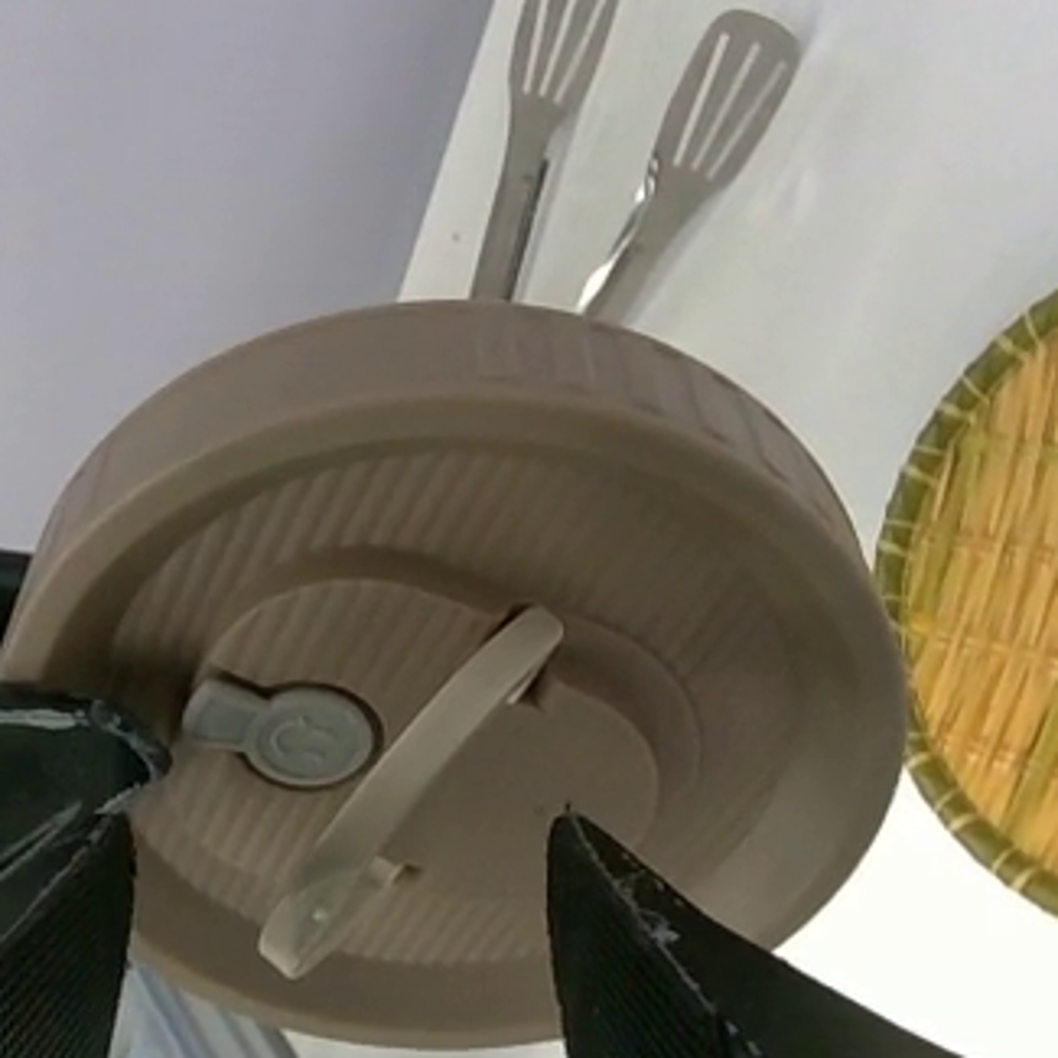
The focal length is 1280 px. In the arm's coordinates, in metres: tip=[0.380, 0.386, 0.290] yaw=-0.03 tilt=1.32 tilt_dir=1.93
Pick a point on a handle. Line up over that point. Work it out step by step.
Handle: at (346, 867)
Where the gripper would land: (506, 844)
Offset right in the picture ≈ -0.011 m
Offset up in the picture ≈ -0.003 m
Picture right, in the arm's axes = (cos(yaw), sin(yaw)) = (cos(-0.03), sin(-0.03)) = (1.000, -0.030)
Picture up, in the arm's axes = (-sin(yaw), cos(yaw)) = (0.030, 1.000)
Move = offset right × picture right + offset up × picture up = -0.011 × (1.000, -0.030) + (-0.003) × (0.030, 1.000) = (-0.011, -0.003) m
Target = tip + move = (0.380, 0.386) + (-0.011, -0.003) = (0.369, 0.383) m
Length of the move = √((-0.011)² + (-0.003)²) = 0.011 m
Lined up already (within 0.02 m)? 0.011 < 0.02, so yes
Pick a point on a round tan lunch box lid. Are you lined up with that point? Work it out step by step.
Round tan lunch box lid: at (555, 581)
Where the gripper would land: (506, 844)
Offset right in the picture ≈ 0.021 m
Offset up in the picture ≈ 0.029 m
Picture right, in the arm's axes = (cos(yaw), sin(yaw)) = (cos(-0.03), sin(-0.03)) = (1.000, -0.030)
Picture up, in the arm's axes = (-sin(yaw), cos(yaw)) = (0.030, 1.000)
Move = offset right × picture right + offset up × picture up = 0.021 × (1.000, -0.030) + 0.029 × (0.030, 1.000) = (0.022, 0.028) m
Target = tip + move = (0.380, 0.386) + (0.022, 0.028) = (0.402, 0.414) m
Length of the move = √(0.022² + 0.028²) = 0.036 m
Lined up (within 0.02 m)? 0.036 ≥ 0.02, so no
